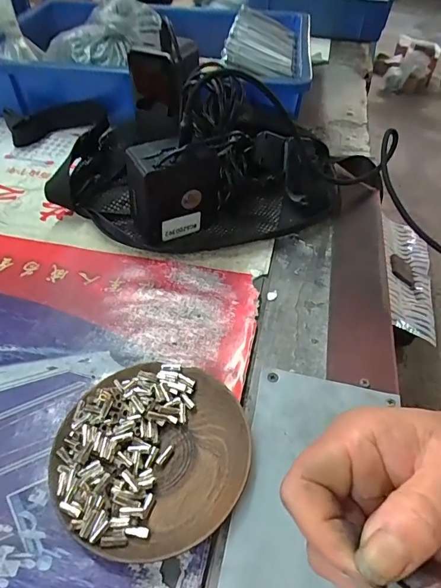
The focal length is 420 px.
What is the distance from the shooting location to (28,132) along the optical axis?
514mm

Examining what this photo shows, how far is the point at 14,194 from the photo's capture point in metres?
0.449

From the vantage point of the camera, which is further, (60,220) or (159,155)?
(60,220)

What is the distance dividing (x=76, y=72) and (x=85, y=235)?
0.226m

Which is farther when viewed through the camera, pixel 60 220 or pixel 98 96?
pixel 98 96

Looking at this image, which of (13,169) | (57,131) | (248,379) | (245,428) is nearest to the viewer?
(245,428)

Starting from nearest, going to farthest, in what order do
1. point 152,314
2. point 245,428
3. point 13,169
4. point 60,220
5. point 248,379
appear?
point 245,428 → point 248,379 → point 152,314 → point 60,220 → point 13,169

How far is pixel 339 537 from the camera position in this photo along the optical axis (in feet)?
0.510

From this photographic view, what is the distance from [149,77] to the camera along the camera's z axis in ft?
1.336

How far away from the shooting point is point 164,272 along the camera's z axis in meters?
0.376

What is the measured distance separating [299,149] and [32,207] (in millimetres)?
280

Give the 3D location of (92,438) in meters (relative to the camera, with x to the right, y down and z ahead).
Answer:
(-0.078, 0.088, 0.256)

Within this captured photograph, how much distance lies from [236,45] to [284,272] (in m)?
0.328

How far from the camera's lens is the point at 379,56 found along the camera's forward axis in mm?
2121

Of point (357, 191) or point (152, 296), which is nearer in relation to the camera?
point (152, 296)

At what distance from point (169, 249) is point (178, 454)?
0.193m

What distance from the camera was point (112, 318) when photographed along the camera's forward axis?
34.2 cm

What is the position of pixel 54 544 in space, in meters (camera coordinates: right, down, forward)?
(-0.092, 0.139, 0.234)

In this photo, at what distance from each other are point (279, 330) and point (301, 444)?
0.317 feet

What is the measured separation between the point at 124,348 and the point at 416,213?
1.441 m

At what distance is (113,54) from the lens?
0.536 m

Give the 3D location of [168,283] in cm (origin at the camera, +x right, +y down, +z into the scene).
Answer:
(-4.6, -1.0, 36.7)

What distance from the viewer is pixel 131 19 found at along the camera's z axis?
54.2 cm
